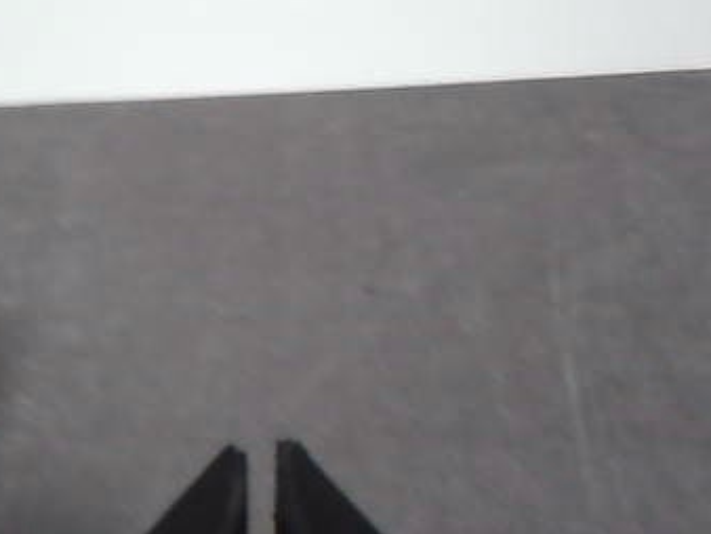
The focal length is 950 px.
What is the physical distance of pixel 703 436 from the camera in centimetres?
40.4

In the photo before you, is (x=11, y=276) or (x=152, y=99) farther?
(x=152, y=99)

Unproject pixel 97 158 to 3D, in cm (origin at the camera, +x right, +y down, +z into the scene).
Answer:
(-17.4, -7.3, 62.5)

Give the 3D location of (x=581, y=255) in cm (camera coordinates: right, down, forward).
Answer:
(12.1, -0.6, 52.7)

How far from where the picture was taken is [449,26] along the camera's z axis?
727mm

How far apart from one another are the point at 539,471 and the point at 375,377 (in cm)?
8.4

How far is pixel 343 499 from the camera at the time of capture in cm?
10.5

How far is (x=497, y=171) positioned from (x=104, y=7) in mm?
313

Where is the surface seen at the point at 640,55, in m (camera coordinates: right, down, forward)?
(0.218, -0.164, 0.758)

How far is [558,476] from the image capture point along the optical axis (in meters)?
0.380

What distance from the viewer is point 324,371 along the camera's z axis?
17.00 inches

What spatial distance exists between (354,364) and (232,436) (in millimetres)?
72

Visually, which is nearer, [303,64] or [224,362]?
[224,362]

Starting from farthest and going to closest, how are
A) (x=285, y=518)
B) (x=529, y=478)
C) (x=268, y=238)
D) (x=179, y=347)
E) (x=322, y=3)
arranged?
(x=322, y=3) → (x=268, y=238) → (x=179, y=347) → (x=529, y=478) → (x=285, y=518)

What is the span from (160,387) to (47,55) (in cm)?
38.2

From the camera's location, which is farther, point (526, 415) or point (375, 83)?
point (375, 83)

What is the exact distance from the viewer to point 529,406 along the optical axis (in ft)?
1.361

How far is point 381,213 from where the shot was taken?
56.3cm

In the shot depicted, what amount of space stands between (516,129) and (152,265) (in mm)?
294

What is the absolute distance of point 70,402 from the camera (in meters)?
0.405

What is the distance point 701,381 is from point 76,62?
1.621 feet

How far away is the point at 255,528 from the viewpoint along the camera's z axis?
1.146 feet

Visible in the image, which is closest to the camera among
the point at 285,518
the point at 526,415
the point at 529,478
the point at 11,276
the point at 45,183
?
the point at 285,518
